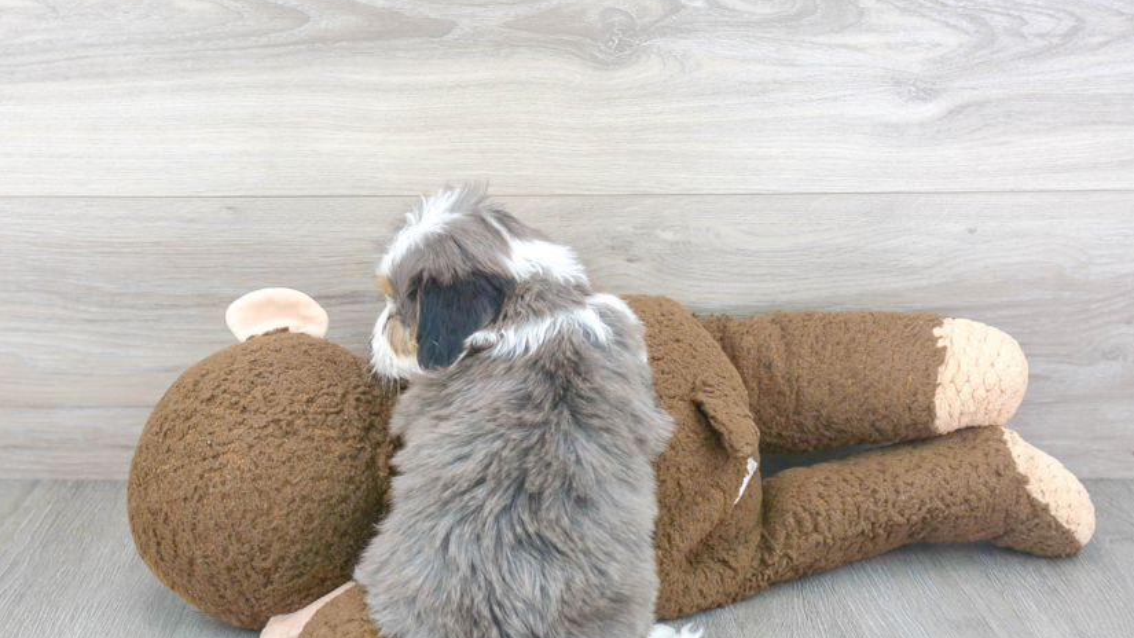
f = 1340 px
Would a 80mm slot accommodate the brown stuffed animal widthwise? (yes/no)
no

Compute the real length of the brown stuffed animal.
roughly 540mm

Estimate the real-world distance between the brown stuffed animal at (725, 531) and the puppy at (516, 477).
roughly 181mm

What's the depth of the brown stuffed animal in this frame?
roughly 801mm

